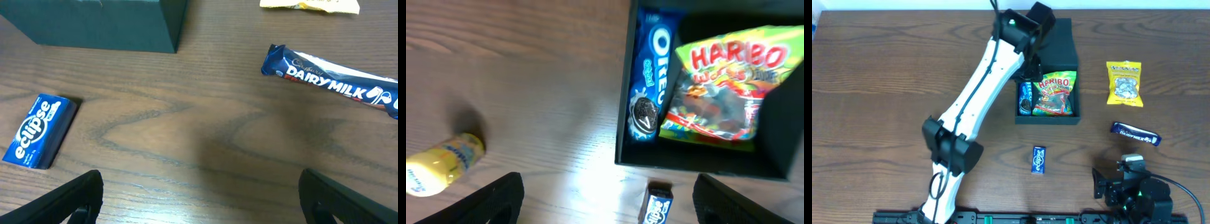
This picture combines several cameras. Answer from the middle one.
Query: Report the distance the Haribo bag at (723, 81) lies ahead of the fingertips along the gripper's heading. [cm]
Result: 16.0
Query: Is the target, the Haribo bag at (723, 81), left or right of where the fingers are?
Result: right
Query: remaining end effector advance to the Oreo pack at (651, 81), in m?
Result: 0.161
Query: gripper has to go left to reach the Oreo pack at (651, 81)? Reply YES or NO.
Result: NO
